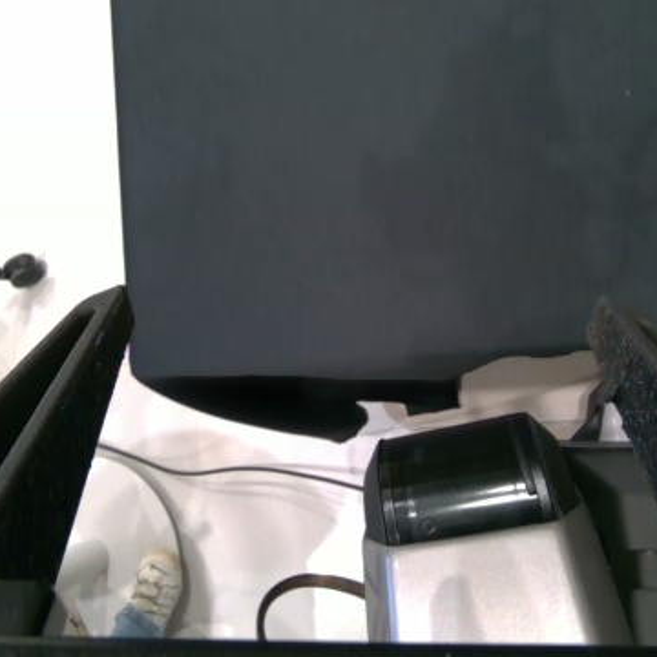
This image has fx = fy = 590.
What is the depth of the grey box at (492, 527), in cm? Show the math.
Actual size ≈ 9.1 cm
Endpoints: (366, 526), (596, 529)
Apparent size = √((596 - 366)² + (529 - 526)²) = 230 px
Depth = focal length · actual size / apparent size = 590 · 9.1 / 230 = 23.3 cm
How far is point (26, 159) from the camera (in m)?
1.486
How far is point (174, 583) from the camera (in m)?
1.253
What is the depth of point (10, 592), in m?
0.064
